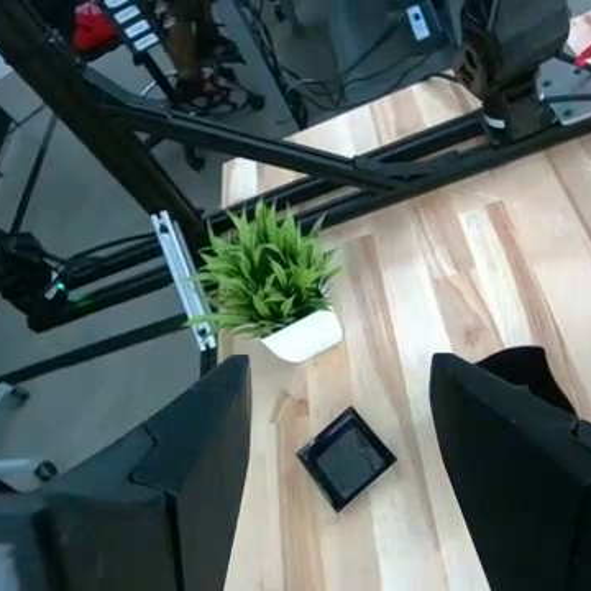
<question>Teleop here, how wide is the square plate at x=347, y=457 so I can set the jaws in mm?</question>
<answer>The breadth of the square plate at x=347, y=457 is about 60mm.</answer>
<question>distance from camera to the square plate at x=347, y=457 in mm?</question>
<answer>Along the camera's viewing axis, the square plate at x=347, y=457 is 432mm out.</answer>
